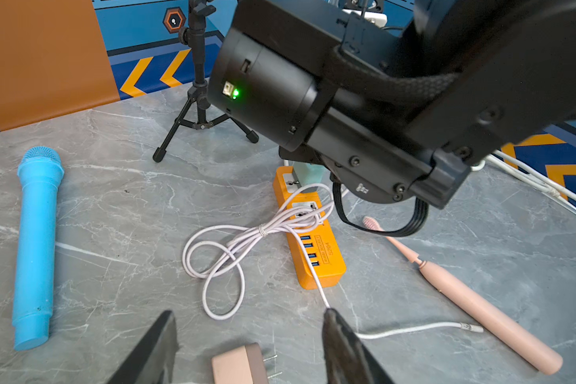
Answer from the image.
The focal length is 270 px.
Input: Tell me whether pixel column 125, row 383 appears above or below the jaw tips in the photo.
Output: Below.
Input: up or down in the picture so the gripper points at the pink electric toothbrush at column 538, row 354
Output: Down.
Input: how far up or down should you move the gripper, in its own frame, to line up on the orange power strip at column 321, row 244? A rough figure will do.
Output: Down 129 millimeters.
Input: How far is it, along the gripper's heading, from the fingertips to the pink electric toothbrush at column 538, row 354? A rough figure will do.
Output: 102 millimeters.
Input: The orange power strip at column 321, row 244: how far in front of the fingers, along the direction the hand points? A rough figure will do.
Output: 185 millimeters.
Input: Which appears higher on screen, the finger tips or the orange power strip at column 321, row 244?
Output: The orange power strip at column 321, row 244.
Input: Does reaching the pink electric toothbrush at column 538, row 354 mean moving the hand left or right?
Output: Right.
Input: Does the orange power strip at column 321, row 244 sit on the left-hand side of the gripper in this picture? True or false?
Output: False.
